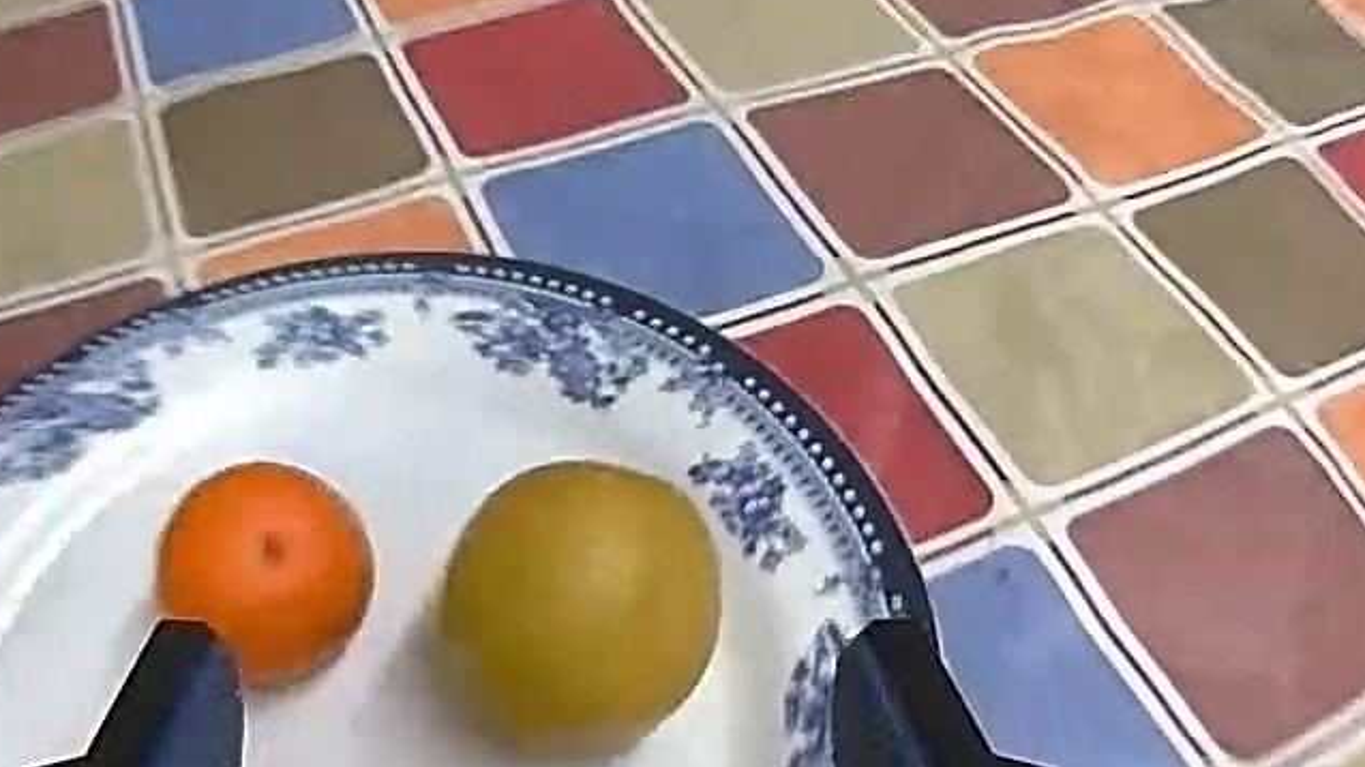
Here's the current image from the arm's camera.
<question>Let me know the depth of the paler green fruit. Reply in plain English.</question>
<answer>Its depth is about 0.206 m.</answer>
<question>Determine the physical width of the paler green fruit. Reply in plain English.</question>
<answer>0.046 m or so.</answer>
